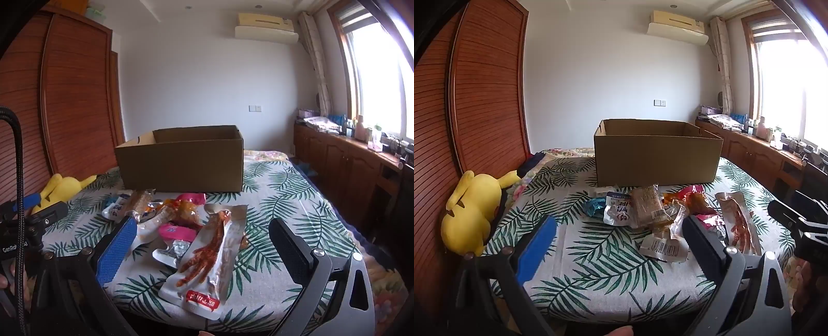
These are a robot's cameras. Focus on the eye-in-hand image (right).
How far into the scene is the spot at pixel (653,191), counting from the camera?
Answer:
0.276 metres
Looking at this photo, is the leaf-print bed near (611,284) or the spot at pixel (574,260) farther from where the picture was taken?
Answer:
the spot at pixel (574,260)
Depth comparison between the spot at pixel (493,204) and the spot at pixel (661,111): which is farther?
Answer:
the spot at pixel (661,111)
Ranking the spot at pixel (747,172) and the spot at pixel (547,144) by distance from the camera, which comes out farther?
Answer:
the spot at pixel (547,144)
